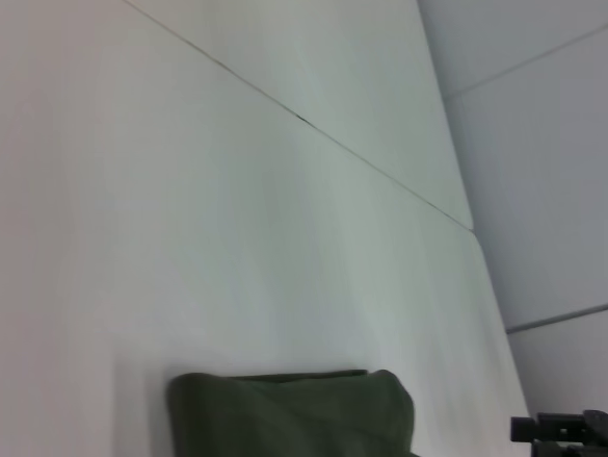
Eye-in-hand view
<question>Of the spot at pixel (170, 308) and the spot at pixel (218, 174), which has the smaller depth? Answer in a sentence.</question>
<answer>In the comparison between the spot at pixel (170, 308) and the spot at pixel (218, 174), the closer to the camera is the spot at pixel (170, 308).</answer>
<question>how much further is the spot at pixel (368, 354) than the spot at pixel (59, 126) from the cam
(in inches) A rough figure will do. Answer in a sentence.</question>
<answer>Subtracting the depth of the spot at pixel (59, 126) from that of the spot at pixel (368, 354) gives 8 inches.</answer>
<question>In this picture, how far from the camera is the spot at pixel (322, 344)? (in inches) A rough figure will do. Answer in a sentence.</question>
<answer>The camera sees the spot at pixel (322, 344) at a depth of 18 inches.</answer>
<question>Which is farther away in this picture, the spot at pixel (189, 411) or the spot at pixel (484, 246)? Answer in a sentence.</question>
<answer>Of the spot at pixel (189, 411) and the spot at pixel (484, 246), the one farther from the camera is the spot at pixel (484, 246).</answer>
